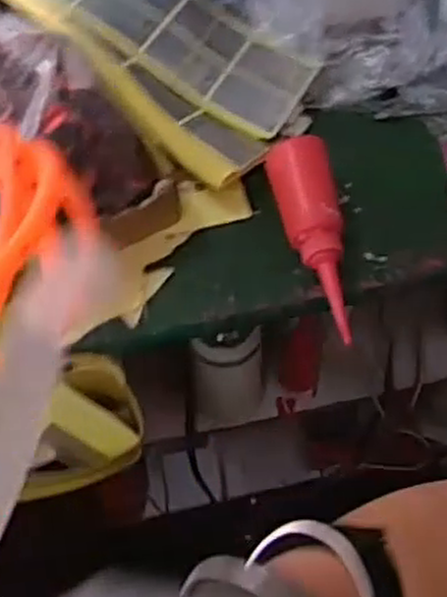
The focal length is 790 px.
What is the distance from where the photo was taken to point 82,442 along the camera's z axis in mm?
636

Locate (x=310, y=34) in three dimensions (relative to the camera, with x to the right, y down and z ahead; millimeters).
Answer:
(73, -217, 676)

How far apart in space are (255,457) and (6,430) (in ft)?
3.119

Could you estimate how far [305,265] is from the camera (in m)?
0.586

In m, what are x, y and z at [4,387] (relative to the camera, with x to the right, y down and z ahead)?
(-0.074, 0.031, 0.270)

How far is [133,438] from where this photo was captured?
2.035 ft

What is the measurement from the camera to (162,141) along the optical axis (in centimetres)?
62.6

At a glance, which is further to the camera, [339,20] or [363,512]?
[339,20]

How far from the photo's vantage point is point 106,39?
2.108ft

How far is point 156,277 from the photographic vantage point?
0.604 meters

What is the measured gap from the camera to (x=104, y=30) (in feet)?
2.110

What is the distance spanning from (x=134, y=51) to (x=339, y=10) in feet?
0.587

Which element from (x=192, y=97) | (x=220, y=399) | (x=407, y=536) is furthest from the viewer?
(x=220, y=399)

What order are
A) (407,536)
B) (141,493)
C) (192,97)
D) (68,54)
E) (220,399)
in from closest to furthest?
1. (407,536)
2. (68,54)
3. (192,97)
4. (220,399)
5. (141,493)

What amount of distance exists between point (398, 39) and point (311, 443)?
0.651m

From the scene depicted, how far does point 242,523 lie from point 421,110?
80.3 centimetres

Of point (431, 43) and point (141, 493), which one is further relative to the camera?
point (141, 493)

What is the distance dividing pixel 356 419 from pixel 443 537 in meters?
0.792

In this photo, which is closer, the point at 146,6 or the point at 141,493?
the point at 146,6

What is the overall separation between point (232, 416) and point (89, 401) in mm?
330

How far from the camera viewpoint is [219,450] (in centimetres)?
119.9

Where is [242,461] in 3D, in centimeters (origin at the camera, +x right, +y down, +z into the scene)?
(2.9, 25.3, 119.5)

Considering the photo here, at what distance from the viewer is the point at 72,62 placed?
559 mm
